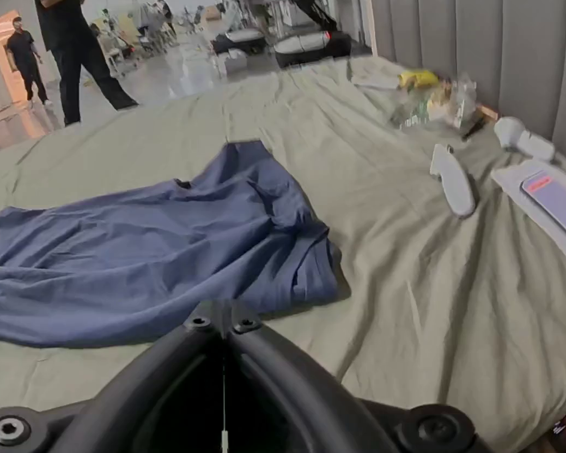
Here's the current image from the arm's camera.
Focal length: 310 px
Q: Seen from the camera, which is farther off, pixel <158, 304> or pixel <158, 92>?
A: pixel <158, 92>
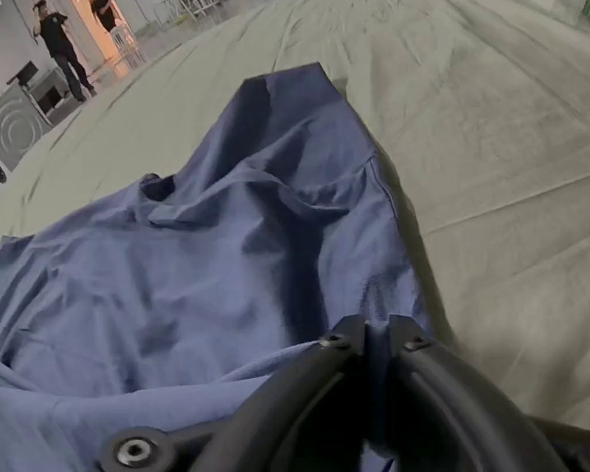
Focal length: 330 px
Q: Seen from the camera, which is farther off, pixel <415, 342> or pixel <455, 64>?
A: pixel <455, 64>
